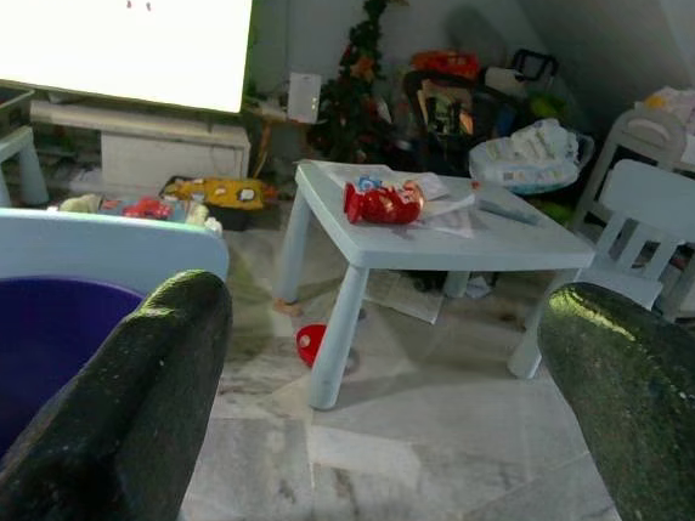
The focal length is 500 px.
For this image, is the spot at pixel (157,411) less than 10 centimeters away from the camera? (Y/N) Y
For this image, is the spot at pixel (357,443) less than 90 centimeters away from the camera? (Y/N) N
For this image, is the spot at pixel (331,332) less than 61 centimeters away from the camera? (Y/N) N
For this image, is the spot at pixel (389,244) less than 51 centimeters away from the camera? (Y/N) N
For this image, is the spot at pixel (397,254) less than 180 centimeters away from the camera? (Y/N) Y
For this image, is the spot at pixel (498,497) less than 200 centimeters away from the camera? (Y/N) Y
